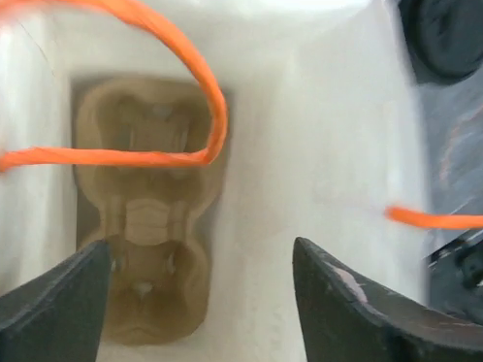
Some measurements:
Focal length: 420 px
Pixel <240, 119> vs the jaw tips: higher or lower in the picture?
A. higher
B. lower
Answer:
A
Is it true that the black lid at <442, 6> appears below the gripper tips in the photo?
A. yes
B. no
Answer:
B
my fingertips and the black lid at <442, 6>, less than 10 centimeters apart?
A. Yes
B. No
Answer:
B
